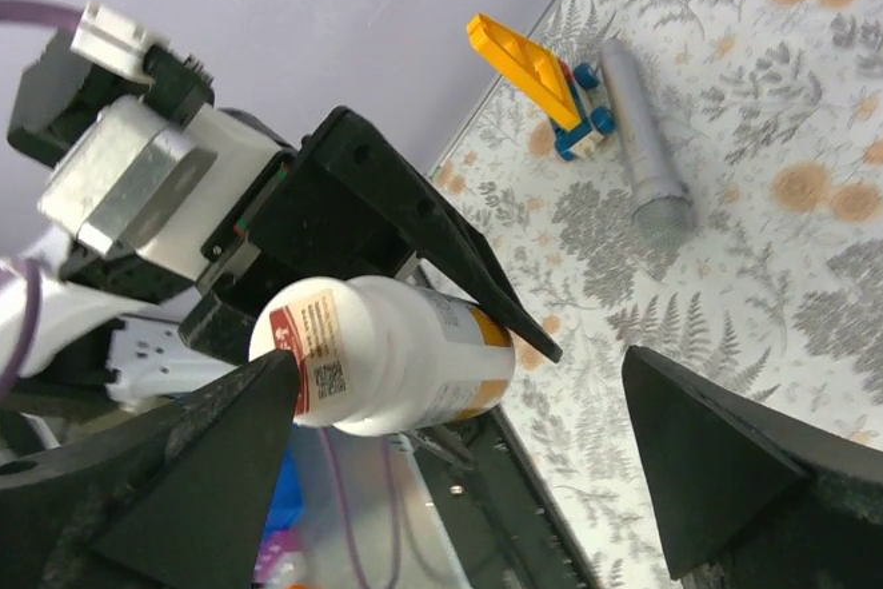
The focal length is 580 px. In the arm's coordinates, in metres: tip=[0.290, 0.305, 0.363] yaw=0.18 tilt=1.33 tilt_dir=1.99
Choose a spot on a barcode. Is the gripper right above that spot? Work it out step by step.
Barcode: at (326, 373)
Spot straight below the gripper: (837, 440)
Error right in the picture ≈ -0.027 m
Error up in the picture ≈ -0.004 m
Picture right, in the arm's axes = (cos(yaw), sin(yaw)) = (cos(0.18), sin(0.18)) = (0.984, 0.179)
Picture up, in the arm's axes = (-sin(yaw), cos(yaw)) = (-0.179, 0.984)
Move = error right × picture right + error up × picture up = -0.027 × (0.984, 0.179) + (-0.004) × (-0.179, 0.984) = (-0.026, -0.009) m
Target = tip + move = (0.290, 0.305) + (-0.026, -0.009) = (0.264, 0.296) m
Length of the move = √((-0.026)² + (-0.009)²) = 0.028 m
Lined up (within 0.02 m)? 0.028 ≥ 0.02, so no
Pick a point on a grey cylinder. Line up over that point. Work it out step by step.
Grey cylinder: at (659, 192)
Spot straight below the gripper: (837, 440)
Error right in the picture ≈ -0.079 m
Error up in the picture ≈ 0.201 m
Picture right, in the arm's axes = (cos(yaw), sin(yaw)) = (cos(0.18), sin(0.18)) = (0.984, 0.179)
Picture up, in the arm's axes = (-sin(yaw), cos(yaw)) = (-0.179, 0.984)
Move = error right × picture right + error up × picture up = -0.079 × (0.984, 0.179) + 0.201 × (-0.179, 0.984) = (-0.114, 0.184) m
Target = tip + move = (0.290, 0.305) + (-0.114, 0.184) = (0.176, 0.489) m
Length of the move = √((-0.114)² + 0.184²) = 0.216 m
Lined up to begin with (within 0.02 m)? 0.216 ≥ 0.02, so no
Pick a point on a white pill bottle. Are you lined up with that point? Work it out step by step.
White pill bottle: at (404, 355)
Spot straight below the gripper: (837, 440)
Error right in the picture ≈ -0.018 m
Error up in the picture ≈ 0.002 m
Picture right, in the arm's axes = (cos(yaw), sin(yaw)) = (cos(0.18), sin(0.18)) = (0.984, 0.179)
Picture up, in the arm's axes = (-sin(yaw), cos(yaw)) = (-0.179, 0.984)
Move = error right × picture right + error up × picture up = -0.018 × (0.984, 0.179) + 0.002 × (-0.179, 0.984) = (-0.018, -0.001) m
Target = tip + move = (0.290, 0.305) + (-0.018, -0.001) = (0.272, 0.304) m
Length of the move = √((-0.018)² + (-0.001)²) = 0.018 m
Lined up (within 0.02 m)? 0.018 < 0.02, so yes
